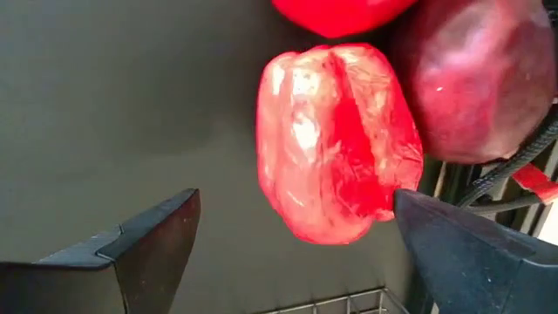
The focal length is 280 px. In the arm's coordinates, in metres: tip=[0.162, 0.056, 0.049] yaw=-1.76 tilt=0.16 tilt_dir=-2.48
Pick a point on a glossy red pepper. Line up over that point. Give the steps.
Glossy red pepper: pixel (336, 143)
Going straight down, the gripper lands at: (303, 194)
Offset right in the picture ≈ 0.013 m
Offset up in the picture ≈ 0.021 m
Picture right, in the arm's axes = (cos(yaw), sin(yaw)) = (cos(-1.76), sin(-1.76)) = (-0.188, -0.982)
Picture up, in the arm's axes = (-sin(yaw), cos(yaw)) = (0.982, -0.188)
Move = offset right · picture right + offset up · picture up = 0.013 · (-0.188, -0.982) + 0.021 · (0.982, -0.188) = (0.018, -0.017) m
Goal = tip + move = (0.162, 0.056) + (0.018, -0.017) = (0.180, 0.039) m
Length of the move = √(0.018² + (-0.017)²) = 0.025 m
Lined up before the move (within 0.02 m)? 0.025 ≥ 0.02, so no
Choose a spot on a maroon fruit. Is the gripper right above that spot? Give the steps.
Maroon fruit: pixel (488, 78)
Going straight down, the gripper lands at: (303, 194)
Offset right in the picture ≈ 0.085 m
Offset up in the picture ≈ 0.042 m
Picture right, in the arm's axes = (cos(yaw), sin(yaw)) = (cos(-1.76), sin(-1.76)) = (-0.188, -0.982)
Picture up, in the arm's axes = (-sin(yaw), cos(yaw)) = (0.982, -0.188)
Move = offset right · picture right + offset up · picture up = 0.085 · (-0.188, -0.982) + 0.042 · (0.982, -0.188) = (0.025, -0.091) m
Goal = tip + move = (0.162, 0.056) + (0.025, -0.091) = (0.187, -0.035) m
Length of the move = √(0.025² + (-0.091)²) = 0.094 m
Lined up (within 0.02 m)? 0.094 ≥ 0.02, so no
